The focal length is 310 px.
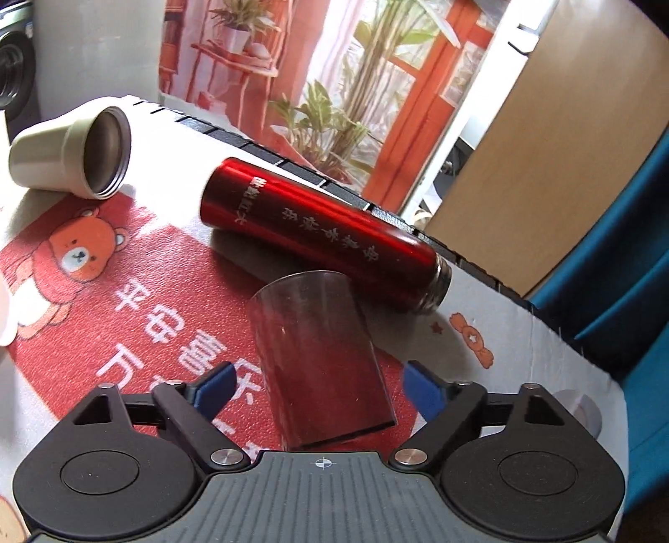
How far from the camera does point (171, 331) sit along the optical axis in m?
0.195

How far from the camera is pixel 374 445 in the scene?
185 millimetres

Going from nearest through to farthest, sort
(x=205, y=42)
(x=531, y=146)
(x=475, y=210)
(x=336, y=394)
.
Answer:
(x=336, y=394) → (x=531, y=146) → (x=475, y=210) → (x=205, y=42)

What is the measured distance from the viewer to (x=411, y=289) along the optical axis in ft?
0.714

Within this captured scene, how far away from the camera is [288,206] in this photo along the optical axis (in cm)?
21.4

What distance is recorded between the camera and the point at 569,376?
273 millimetres

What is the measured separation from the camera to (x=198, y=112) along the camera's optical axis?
38.86 inches

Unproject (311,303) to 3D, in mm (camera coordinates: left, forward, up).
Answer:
(4, 144, -5)

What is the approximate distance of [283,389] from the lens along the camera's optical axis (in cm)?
13.6

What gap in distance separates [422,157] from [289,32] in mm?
492

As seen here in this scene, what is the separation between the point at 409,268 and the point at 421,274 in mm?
10

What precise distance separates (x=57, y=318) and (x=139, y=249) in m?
0.090

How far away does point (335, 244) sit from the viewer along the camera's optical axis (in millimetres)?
215

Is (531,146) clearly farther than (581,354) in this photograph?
Yes

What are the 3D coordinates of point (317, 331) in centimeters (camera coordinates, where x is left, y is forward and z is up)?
(0.1, 13.9, -1.8)

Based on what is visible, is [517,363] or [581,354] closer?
[517,363]

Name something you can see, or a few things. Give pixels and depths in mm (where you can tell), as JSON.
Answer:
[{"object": "clear glass cup", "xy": [322, 359]}, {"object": "blue chair", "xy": [619, 301]}, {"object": "red flask", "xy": [322, 228], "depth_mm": 214}]

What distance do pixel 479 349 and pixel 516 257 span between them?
1.007 feet
